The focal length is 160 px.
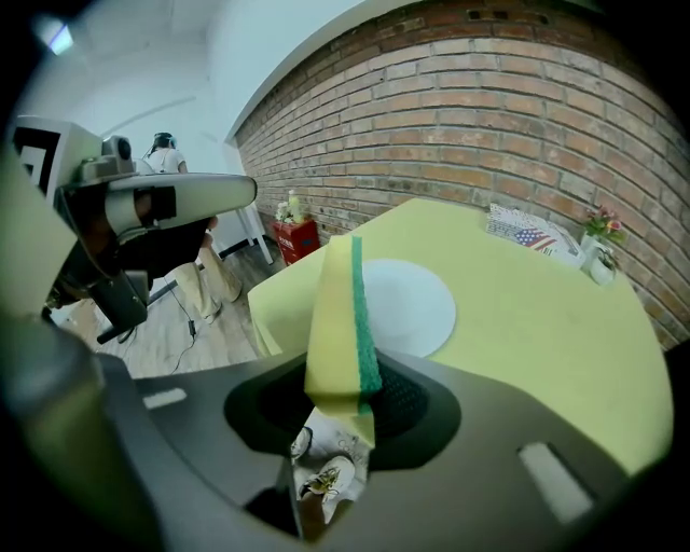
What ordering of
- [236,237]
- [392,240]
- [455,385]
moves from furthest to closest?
[236,237]
[392,240]
[455,385]

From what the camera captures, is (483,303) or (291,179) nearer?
(483,303)

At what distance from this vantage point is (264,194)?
4.905 feet

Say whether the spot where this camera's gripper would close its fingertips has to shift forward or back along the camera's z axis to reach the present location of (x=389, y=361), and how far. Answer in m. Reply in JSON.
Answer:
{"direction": "back", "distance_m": 0.034}

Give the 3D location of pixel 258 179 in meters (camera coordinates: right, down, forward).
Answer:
(-0.901, -0.940, 1.439)

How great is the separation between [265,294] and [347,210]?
705 millimetres

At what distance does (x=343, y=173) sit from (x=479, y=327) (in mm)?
790

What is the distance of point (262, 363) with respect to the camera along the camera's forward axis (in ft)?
0.22

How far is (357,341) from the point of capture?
85 millimetres

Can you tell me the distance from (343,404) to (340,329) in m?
0.04

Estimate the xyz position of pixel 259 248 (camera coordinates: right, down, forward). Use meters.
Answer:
(-1.147, -0.291, 2.011)

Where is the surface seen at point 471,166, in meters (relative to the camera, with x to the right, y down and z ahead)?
(0.370, -0.305, 0.358)

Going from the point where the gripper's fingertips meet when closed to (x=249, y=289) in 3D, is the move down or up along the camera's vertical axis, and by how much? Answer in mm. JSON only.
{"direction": "down", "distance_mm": 128}

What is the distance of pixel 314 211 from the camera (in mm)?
1036

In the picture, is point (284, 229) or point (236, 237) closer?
point (284, 229)

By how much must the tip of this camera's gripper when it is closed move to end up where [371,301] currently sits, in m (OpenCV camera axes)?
(0.038, -0.016, 0.083)

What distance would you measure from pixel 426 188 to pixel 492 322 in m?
0.50

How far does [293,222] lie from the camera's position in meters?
1.08

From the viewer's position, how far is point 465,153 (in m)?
0.35

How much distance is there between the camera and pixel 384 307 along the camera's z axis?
7.14 inches

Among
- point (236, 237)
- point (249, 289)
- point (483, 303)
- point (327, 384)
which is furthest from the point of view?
point (236, 237)

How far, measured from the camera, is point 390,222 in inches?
15.04

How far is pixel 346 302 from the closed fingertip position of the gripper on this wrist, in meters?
0.03

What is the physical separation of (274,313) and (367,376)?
16.3 cm

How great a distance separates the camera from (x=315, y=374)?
0.234 ft

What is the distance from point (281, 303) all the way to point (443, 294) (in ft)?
0.68

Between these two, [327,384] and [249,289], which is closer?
[327,384]
